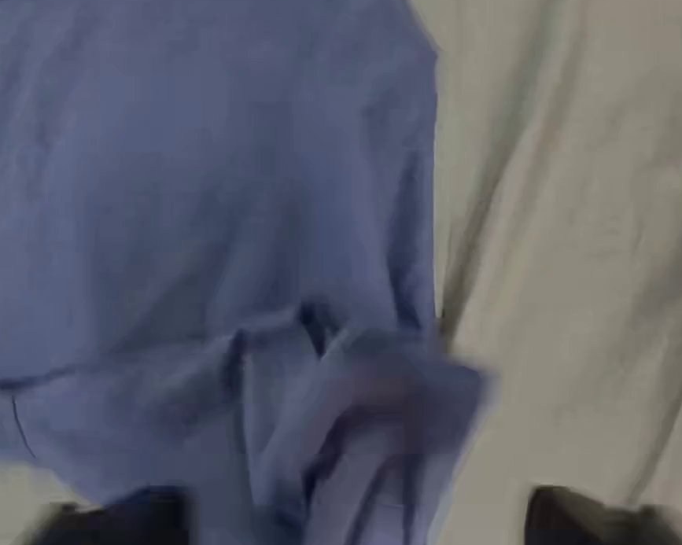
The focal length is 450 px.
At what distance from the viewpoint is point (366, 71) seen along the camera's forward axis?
0.250m

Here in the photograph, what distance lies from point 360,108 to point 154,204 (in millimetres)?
127

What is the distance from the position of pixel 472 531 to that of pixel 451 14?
0.265 m

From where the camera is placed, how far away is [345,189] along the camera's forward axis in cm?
22.4

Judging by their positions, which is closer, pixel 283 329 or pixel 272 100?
pixel 283 329

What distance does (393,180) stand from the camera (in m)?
0.227

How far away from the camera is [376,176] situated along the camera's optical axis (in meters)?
0.227

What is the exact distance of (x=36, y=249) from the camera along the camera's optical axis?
22.5 centimetres

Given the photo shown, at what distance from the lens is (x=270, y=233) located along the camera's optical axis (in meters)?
0.224

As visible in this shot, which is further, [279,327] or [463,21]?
[463,21]

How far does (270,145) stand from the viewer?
0.782ft

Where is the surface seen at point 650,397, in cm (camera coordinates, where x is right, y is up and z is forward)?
(13.6, -5.3, 16.0)

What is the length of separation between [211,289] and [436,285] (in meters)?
0.111

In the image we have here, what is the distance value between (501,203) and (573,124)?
67mm

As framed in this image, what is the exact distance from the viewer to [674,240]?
0.179 metres

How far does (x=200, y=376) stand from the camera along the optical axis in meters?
0.197

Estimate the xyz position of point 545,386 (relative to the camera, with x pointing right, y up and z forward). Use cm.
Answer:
(8.3, -4.5, 16.4)

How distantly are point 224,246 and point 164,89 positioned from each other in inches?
4.42

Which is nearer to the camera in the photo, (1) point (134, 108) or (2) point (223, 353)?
(2) point (223, 353)

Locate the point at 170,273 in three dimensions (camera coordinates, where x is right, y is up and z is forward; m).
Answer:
(-0.090, 0.000, 0.224)

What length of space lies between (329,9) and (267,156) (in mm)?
120
